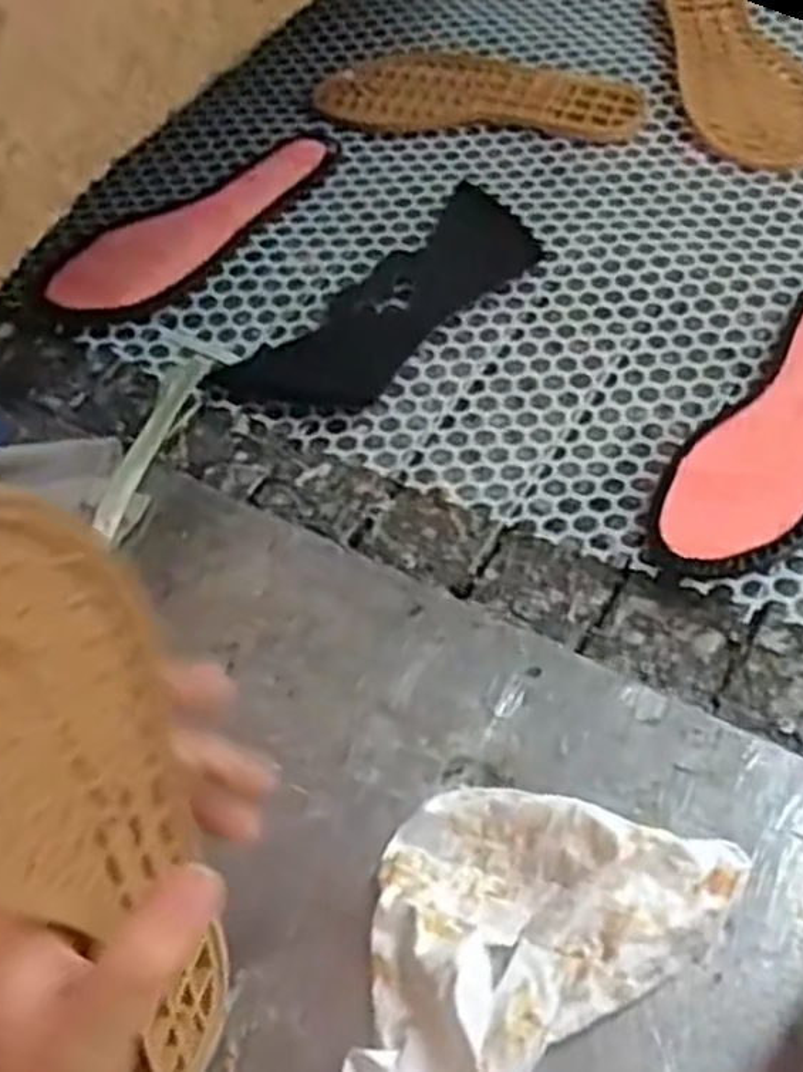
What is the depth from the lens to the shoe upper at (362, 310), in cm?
62.7
